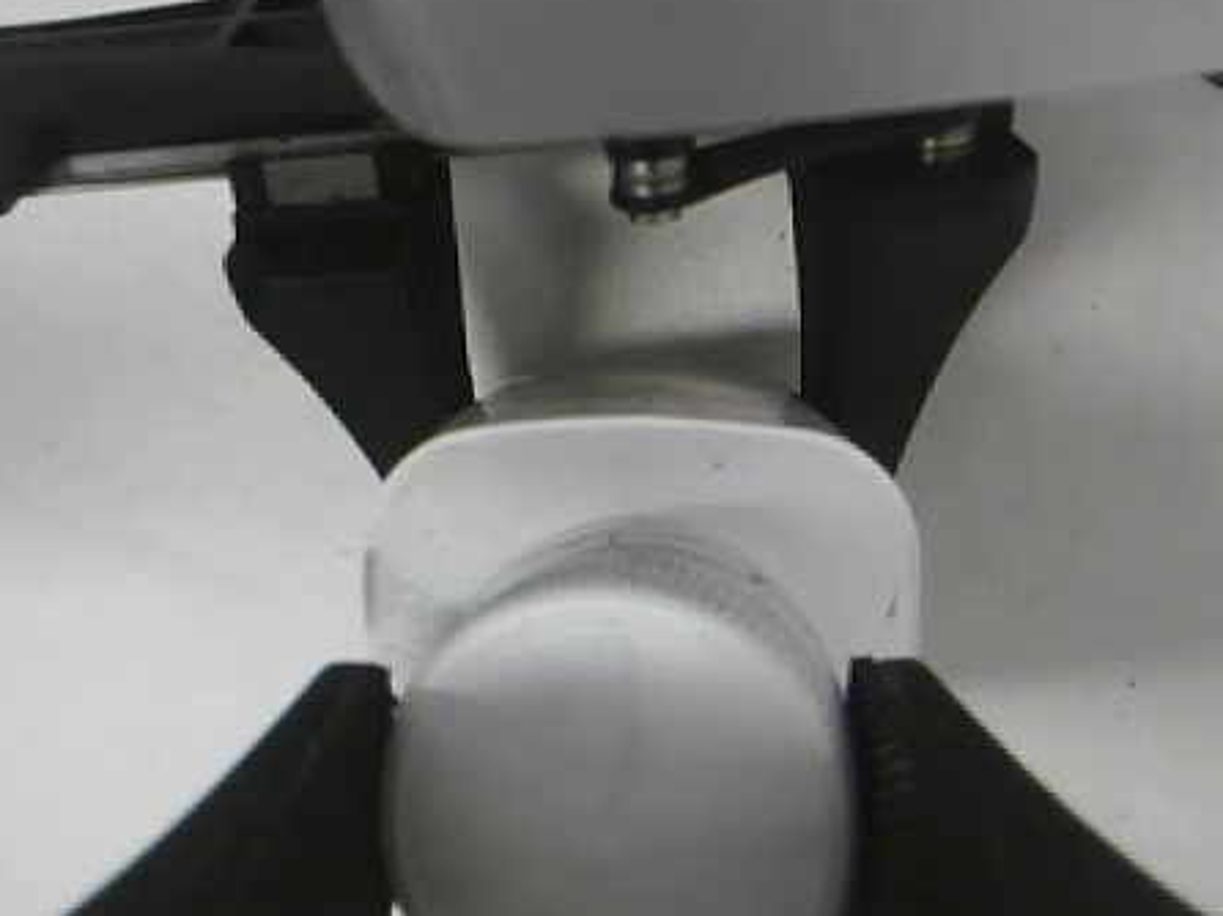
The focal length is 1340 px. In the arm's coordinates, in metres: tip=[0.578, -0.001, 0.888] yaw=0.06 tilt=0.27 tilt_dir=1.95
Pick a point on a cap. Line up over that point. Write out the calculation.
Cap: pixel (618, 889)
Where the gripper would land: (623, 761)
Error right in the image ≈ 0.001 m
Error up in the image ≈ 0.000 m
Image right, in the arm's axes = (cos(yaw), sin(yaw)) = (cos(0.06), sin(0.06)) = (0.998, 0.060)
Image up, in the arm's axes = (-sin(yaw), cos(yaw)) = (-0.060, 0.998)
Move = error right · image right + error up · image up = 0.001 · (0.998, 0.060) + 0.000 · (-0.060, 0.998) = (0.001, 0.000) m
Goal = tip + move = (0.578, -0.001) + (0.001, 0.000) = (0.579, -0.001) m
Length of the move = √(0.001² + 0.000²) = 0.001 m
Already lined up (within 0.02 m)? 0.001 < 0.02, so yes
